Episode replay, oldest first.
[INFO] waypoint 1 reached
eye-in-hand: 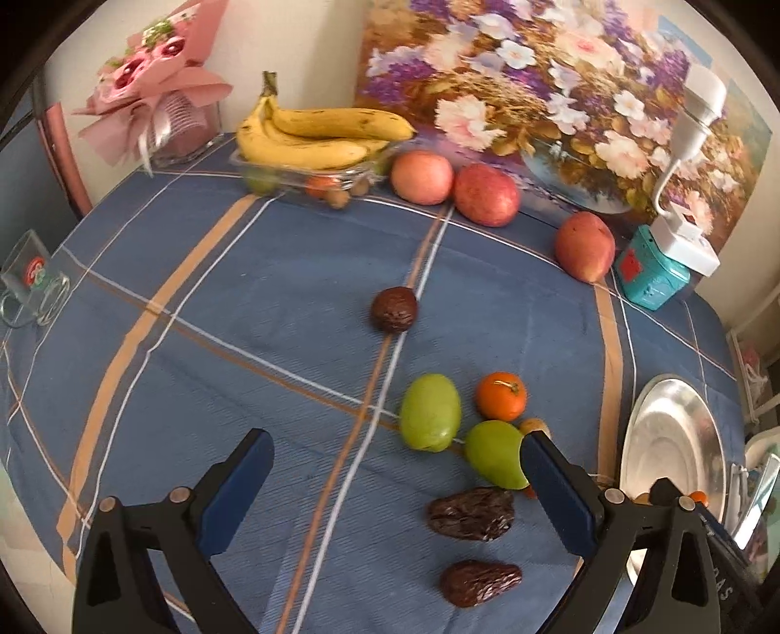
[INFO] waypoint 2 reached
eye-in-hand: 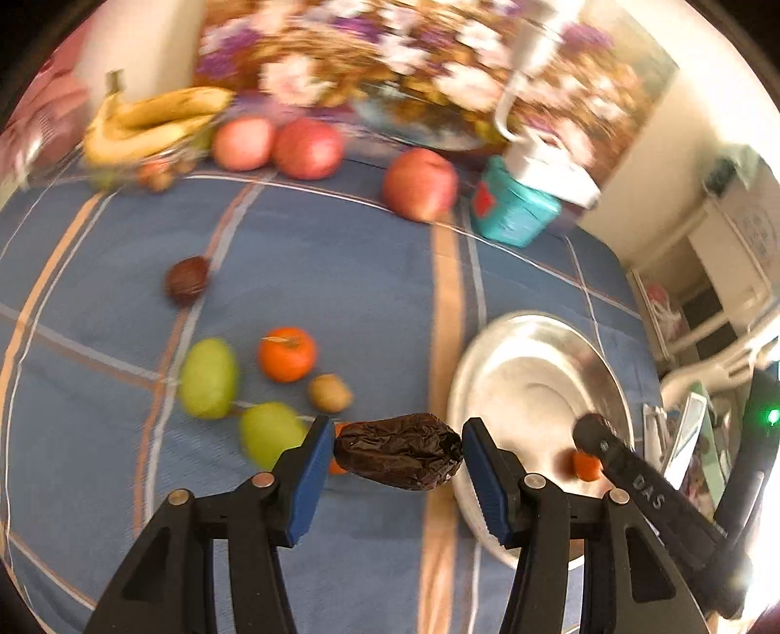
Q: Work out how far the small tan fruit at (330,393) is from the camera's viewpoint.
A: Somewhere near 17.9 centimeters.
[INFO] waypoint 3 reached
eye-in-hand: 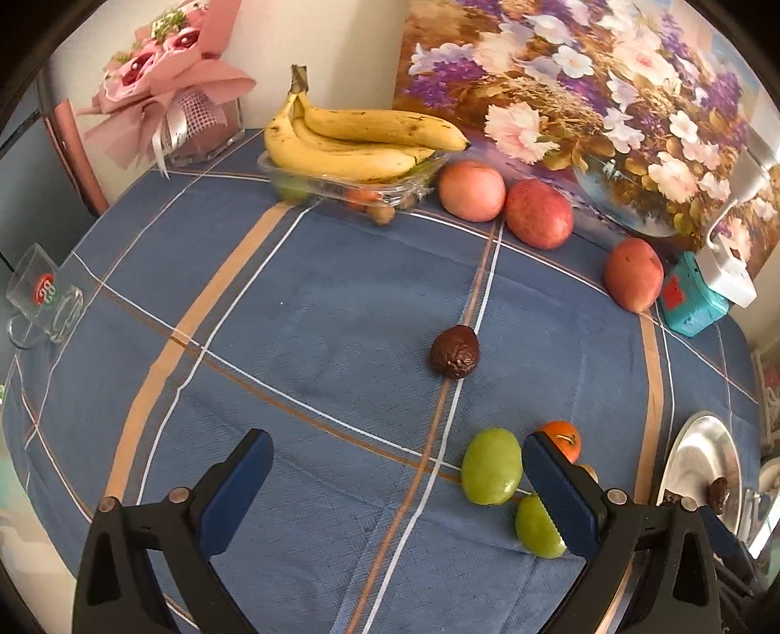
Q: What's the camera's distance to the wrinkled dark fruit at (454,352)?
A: That's 19.3 centimeters.
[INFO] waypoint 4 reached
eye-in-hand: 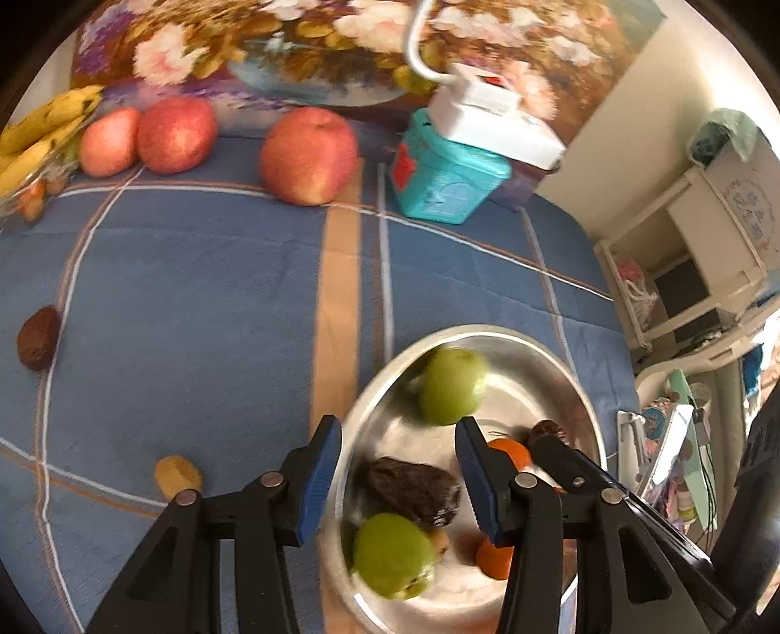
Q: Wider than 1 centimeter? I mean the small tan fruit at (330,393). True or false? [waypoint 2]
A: True.
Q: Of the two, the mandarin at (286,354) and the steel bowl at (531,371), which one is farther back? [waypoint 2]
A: That would be the steel bowl.
